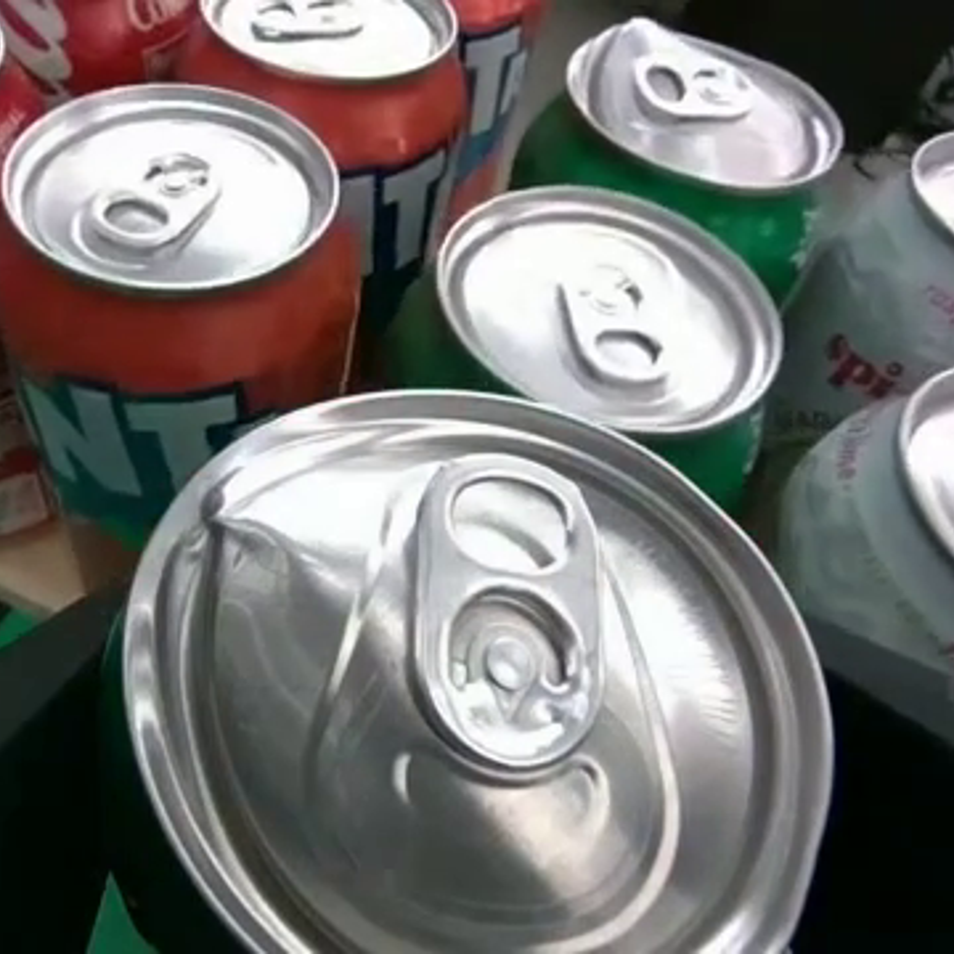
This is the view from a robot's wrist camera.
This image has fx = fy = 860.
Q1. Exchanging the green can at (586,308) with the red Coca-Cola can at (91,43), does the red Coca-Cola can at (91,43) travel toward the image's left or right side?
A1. right

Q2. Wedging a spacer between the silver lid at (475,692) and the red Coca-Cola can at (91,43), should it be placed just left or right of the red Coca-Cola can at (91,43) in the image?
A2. right

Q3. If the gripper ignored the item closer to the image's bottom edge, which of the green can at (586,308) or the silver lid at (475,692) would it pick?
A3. the green can

